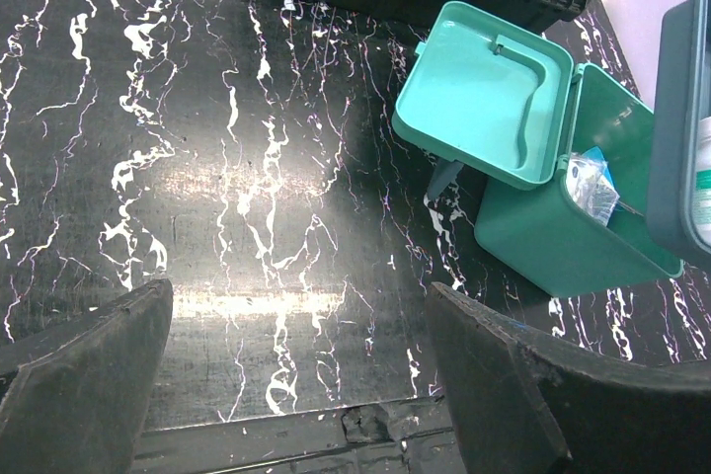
Q1. A gripper sweeps horizontally across the image from the right edge to the left edge. Which does it pass first, the lid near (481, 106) or the bottle near (710, 202)?
A1. the bottle

Q2. Measuring how far the bottle near (710, 202) is from the lid, with the tape's end hooked on the bottle near (710, 202), which way does the tape run across the photo: left or right?
A2. left

Q3. Leaving out the nearer of the lid and the bottle near (710, 202) to the camera, is the lid the one left?
A3. yes

Q4. A scanner reads this picture one horizontal line at a time, beginning with the bottom line. Which of the lid or the bottle near (710, 202) does it reach first?
A4. the bottle

Q5. If a photographer sorted just the lid and the bottle near (710, 202) into near and far layers, would the lid go in the background or the foreground?
A5. the background

